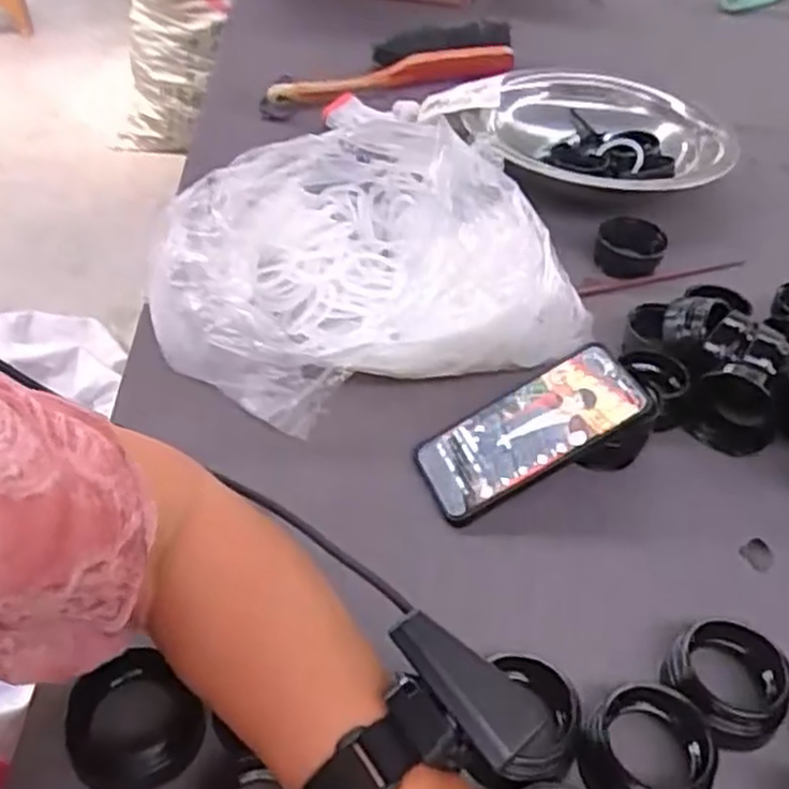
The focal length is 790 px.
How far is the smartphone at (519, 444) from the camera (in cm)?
55.4
